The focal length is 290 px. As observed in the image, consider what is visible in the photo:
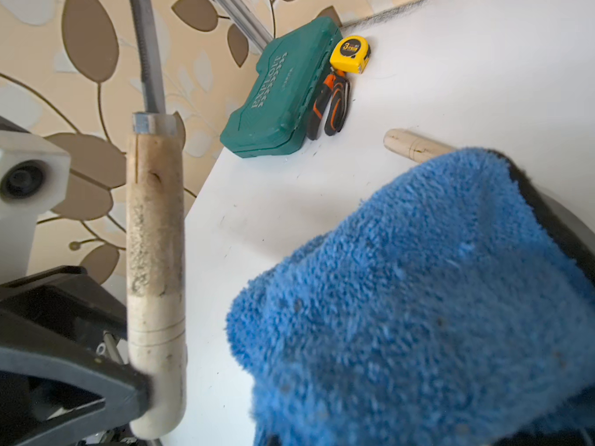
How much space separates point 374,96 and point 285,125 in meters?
0.139

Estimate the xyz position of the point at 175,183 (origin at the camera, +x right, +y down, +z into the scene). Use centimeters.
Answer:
(-4.9, -1.6, 12.8)

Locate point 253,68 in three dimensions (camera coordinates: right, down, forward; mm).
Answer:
(-109, -374, 773)

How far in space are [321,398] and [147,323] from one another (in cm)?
9.6

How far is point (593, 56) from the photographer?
24.3cm

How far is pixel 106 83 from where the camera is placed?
0.609 m

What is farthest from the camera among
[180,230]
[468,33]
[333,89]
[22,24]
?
[22,24]

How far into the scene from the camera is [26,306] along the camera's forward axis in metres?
0.170

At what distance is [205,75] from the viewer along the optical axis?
0.711 metres

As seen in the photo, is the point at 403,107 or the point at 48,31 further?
the point at 48,31

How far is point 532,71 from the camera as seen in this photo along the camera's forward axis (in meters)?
0.277

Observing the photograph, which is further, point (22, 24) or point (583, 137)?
point (22, 24)

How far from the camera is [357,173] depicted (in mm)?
378

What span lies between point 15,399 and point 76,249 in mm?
568

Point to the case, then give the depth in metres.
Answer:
(279, 94), 0.492 metres

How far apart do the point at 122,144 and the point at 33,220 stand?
0.512 m

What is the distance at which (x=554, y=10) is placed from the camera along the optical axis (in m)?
0.287

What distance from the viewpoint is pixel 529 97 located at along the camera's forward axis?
268mm
